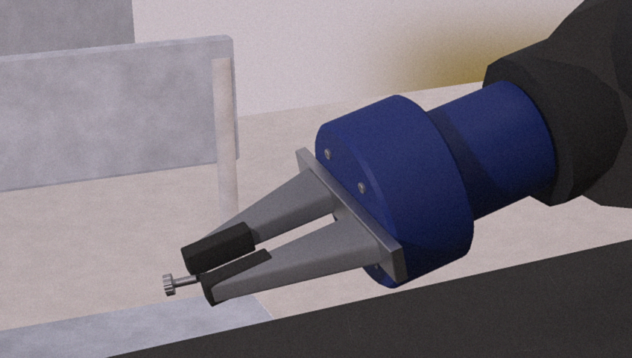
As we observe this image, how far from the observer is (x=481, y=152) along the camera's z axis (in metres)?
0.510

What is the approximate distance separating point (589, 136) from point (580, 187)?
1.10 inches

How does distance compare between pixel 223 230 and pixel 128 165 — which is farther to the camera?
pixel 128 165

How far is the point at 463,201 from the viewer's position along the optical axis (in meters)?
0.494

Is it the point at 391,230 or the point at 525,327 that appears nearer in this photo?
the point at 391,230

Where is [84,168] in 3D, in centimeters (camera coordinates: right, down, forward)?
(-32.2, -1.5, 158.6)

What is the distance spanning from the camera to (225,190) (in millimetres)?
1658

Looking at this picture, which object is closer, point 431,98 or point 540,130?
point 540,130

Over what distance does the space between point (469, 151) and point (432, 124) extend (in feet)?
0.077

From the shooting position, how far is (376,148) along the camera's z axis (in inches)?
19.31

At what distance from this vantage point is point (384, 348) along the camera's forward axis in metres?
0.809

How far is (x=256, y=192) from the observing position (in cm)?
371.5

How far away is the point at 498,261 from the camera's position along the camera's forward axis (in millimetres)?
3057

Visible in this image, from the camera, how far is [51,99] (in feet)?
5.068

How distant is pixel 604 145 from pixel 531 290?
396 mm

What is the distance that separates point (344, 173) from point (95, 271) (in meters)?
2.661

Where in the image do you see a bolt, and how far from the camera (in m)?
(178, 283), 0.498 m

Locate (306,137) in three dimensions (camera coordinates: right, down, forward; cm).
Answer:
(-3.5, -15.8, 434.6)
